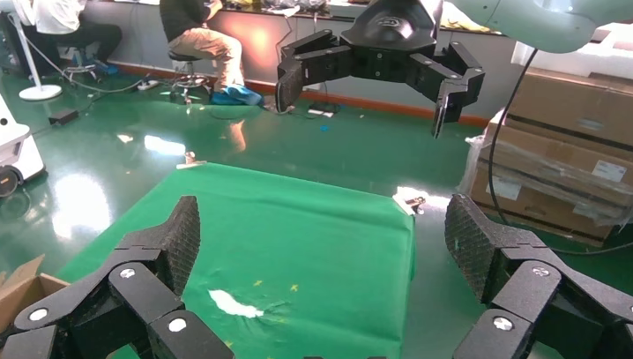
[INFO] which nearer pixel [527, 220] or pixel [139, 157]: pixel [527, 220]
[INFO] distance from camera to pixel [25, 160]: 2.21 meters
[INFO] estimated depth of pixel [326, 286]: 0.66 meters
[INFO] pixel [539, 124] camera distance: 1.89 meters
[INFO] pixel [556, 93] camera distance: 1.80 meters
